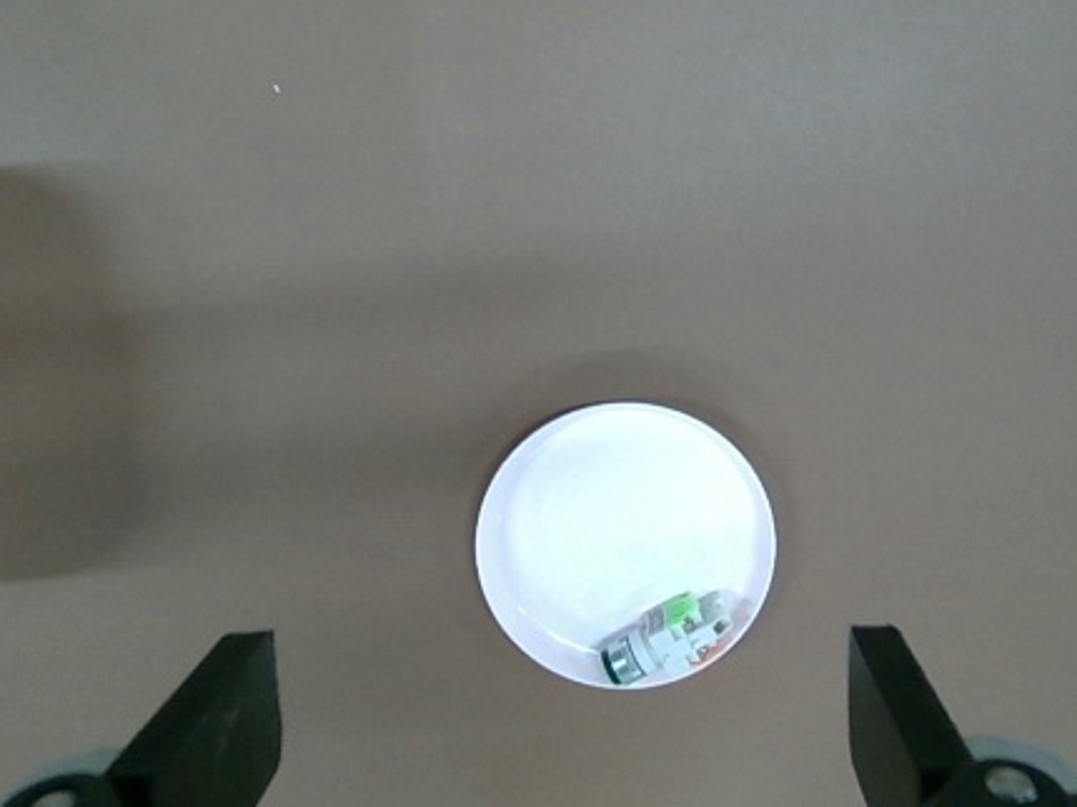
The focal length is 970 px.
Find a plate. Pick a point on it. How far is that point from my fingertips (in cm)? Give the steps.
Where the fingertips would meet: at (563, 647), depth ≈ 16.4 cm
Plate: at (599, 530), depth ≈ 60.5 cm
Ahead = object depth − fingertip depth = 60.5 − 16.4 = 44.1 cm
Right of the fingertips ≈ -0.6 cm
Down from the fingertips ≈ 8.7 cm
Total distance = √(ahead² + right² + down²) = √(44.1² + (-0.6)² + 8.7²) = 45.0 cm
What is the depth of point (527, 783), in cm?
63.3
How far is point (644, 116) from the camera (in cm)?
58.0
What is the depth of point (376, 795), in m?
0.633
